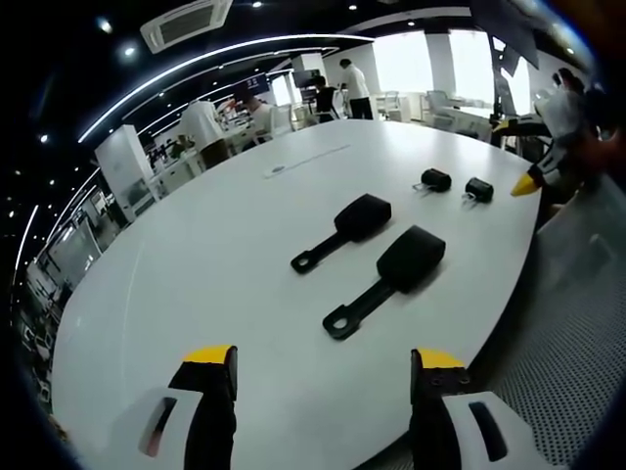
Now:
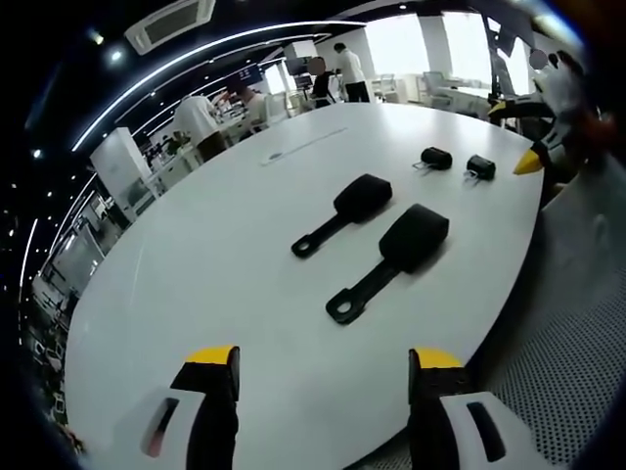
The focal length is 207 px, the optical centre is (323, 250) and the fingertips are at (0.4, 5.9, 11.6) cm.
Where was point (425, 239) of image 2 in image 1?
[421, 261]
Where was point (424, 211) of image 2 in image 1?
[421, 233]
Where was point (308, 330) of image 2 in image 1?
[305, 343]
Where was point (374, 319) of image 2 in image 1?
[369, 335]
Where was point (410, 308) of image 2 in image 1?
[404, 326]
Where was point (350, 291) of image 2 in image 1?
[347, 307]
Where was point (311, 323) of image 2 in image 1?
[307, 337]
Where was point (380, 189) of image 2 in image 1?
[379, 210]
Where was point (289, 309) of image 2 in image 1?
[286, 323]
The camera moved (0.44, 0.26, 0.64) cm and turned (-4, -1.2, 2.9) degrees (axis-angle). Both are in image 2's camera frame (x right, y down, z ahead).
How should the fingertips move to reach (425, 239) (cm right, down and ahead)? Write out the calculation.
Match in image 1: (421, 261)
Lens distortion: small
Corrected for the turn = (421, 261) rotated by (4, 1.2, -2.9) degrees = (426, 241)
Parallax in y = 241 - 239 = 2 px, too small to triangulate
Estimated depth ≈ 18.2 cm
Right of the camera ≈ 9.7 cm
Down from the camera ≈ -1.0 cm
Offset = (right, down, depth) - fingertips = (9.7, -1.0, 18.2) - (0.4, 5.9, 11.6) = (9.3, -6.9, 6.6) cm
Between the fingers? no
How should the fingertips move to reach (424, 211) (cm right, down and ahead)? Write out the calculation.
Match in image 1: (421, 233)
Lens distortion: small
Corrected for the turn = (421, 233) rotated by (4, 1.2, -2.9) degrees = (426, 213)
Parallax in x = 426 - 424 = 2 px, too small to triangulate
Estimated depth ≈ 20.4 cm
Right of the camera ≈ 10.9 cm
Down from the camera ≈ -4.3 cm
Offset = (right, down, depth) - fingertips = (10.9, -4.3, 20.4) - (0.4, 5.9, 11.6) = (10.5, -10.2, 8.8) cm
Between the fingers? no
